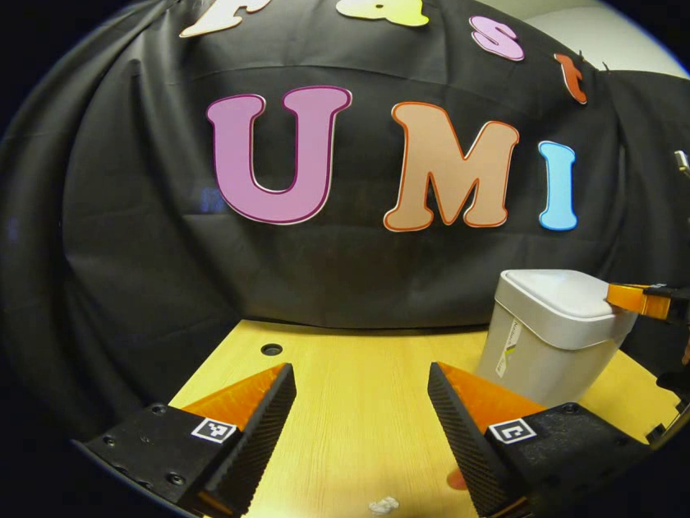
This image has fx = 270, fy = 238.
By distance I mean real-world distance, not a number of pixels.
From the spot at pixel [531, 228] to the spot at pixel [411, 392] it is 0.52 m.
The picture puts the spot at pixel [215, 311] at a depth of 0.63 m.
The spot at pixel [415, 409] appears at a camera distance of 0.40 m.
